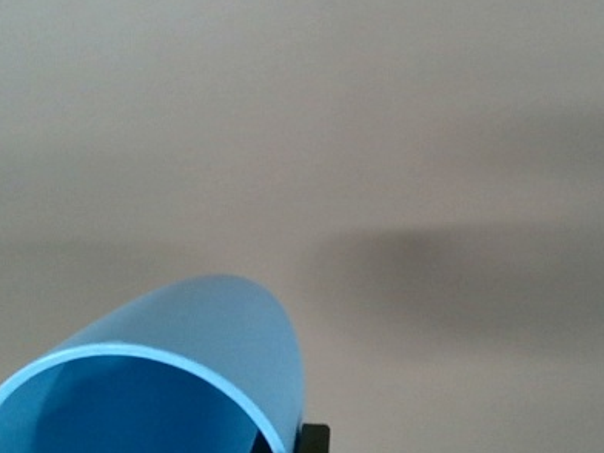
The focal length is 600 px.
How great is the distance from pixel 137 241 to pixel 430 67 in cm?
20.1

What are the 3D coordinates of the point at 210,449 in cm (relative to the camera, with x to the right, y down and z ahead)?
(-3.2, 7.7, 20.6)

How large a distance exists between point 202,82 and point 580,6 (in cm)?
19.8

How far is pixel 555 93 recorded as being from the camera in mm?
302

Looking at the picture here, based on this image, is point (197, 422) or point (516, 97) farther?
point (516, 97)

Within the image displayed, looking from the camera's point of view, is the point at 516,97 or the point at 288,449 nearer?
the point at 288,449

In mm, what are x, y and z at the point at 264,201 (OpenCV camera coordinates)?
(-21, -15, 348)

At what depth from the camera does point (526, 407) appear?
362 millimetres

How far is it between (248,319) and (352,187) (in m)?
0.141

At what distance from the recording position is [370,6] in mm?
305

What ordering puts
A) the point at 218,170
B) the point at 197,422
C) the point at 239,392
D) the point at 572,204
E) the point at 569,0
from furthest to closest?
the point at 218,170, the point at 572,204, the point at 569,0, the point at 197,422, the point at 239,392

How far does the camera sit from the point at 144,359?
0.216 metres

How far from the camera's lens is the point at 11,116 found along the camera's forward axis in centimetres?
35.9

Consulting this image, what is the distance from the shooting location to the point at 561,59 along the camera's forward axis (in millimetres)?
296

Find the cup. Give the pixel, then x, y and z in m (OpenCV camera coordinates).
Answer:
(150, 442), at (-0.050, 0.071, 0.197)

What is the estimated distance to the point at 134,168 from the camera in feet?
1.168

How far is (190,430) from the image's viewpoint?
21.0cm

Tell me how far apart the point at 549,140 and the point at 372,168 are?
0.313 ft
